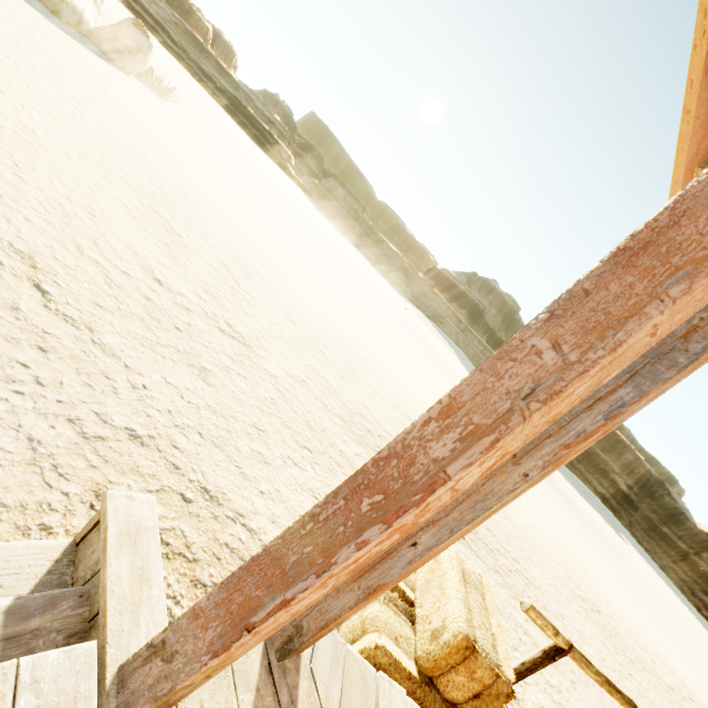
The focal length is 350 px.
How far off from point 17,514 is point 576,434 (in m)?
2.53

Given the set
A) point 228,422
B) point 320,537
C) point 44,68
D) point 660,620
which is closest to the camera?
point 320,537

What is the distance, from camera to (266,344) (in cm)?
540

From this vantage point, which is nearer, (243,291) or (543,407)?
(543,407)

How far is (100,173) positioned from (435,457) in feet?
21.8

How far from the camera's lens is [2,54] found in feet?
18.8

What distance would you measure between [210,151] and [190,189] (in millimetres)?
10023

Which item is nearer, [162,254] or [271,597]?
[271,597]

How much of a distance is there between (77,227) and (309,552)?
448 cm

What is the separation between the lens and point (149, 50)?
13.8m

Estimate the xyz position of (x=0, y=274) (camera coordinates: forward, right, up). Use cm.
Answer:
(263, -262, 59)

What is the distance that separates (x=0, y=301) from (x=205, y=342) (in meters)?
1.82

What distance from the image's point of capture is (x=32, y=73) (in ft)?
20.1

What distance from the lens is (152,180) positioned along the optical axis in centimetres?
689

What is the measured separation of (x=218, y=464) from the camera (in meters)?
2.92

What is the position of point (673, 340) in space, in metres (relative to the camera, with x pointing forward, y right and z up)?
(1.26, 1.14, 0.05)

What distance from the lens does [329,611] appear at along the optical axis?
163 centimetres

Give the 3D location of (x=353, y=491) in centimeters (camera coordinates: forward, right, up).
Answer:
(98, 0, -38)

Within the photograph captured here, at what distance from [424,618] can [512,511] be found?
354 inches

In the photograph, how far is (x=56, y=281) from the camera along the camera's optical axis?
3018 millimetres

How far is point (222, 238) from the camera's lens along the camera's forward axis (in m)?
7.74

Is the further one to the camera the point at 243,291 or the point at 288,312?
the point at 288,312

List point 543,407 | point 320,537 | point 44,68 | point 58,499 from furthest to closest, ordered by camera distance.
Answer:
1. point 44,68
2. point 58,499
3. point 320,537
4. point 543,407
